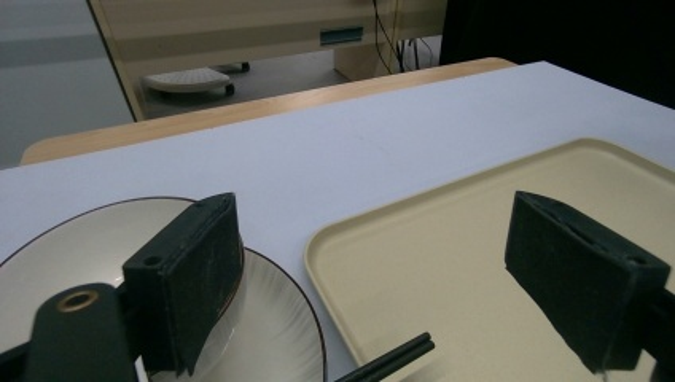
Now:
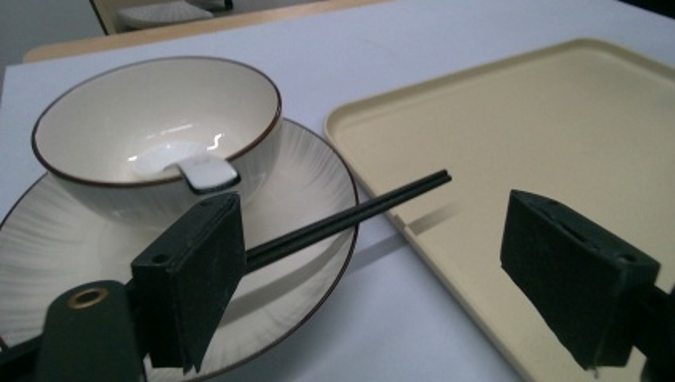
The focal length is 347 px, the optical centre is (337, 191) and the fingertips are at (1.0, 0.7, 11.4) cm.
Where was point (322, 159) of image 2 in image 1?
[295, 307]
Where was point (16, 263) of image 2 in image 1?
out of view
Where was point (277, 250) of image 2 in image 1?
out of view
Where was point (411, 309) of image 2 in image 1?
out of view
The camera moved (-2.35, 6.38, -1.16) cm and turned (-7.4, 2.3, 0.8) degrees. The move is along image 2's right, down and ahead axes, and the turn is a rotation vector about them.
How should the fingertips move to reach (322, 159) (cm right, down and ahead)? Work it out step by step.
Match in image 1: (295, 307)
Lens distortion: small
Corrected for the turn = (295, 307) rotated by (7.4, -2.3, -0.8) degrees = (284, 260)
Parallax in y = 260 - 159 = 101 px
Pixels from centre = 260 - 191 = 69 px
Depth = (focal length × move down - pixels from centre × move ahead) / parallax = (347 × 6.38 - 69 × (-1.16)) / 101 = (2213.86 - (-80.04)) / 101 = 2293.9 / 101 = 22.7 cm
Right of the camera = (x - centre x) × depth / focal length = (322 - 337) × 22.7 / 347 = -1.0 cm
Down from the camera = (y - centre y) × depth / focal length = (159 - 191) × 22.7 / 347 = -2.1 cm
From the fingertips = (right, down, depth) - fingertips = (-1.0, -2.1, 22.7) - (1.0, 0.7, 11.4) = (-2.0, -2.8, 11.3) cm
Between the fingers? no
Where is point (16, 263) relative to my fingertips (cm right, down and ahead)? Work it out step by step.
Match in image 1: out of view, so can't triangulate
Depth ≈ 16.8 cm
Right of the camera ≈ -15.7 cm
Down from the camera ≈ 3.5 cm
From the fingertips = (right, down, depth) - fingertips = (-15.7, 3.5, 16.8) - (1.0, 0.7, 11.4) = (-16.7, 2.8, 5.4) cm
Between the fingers? no
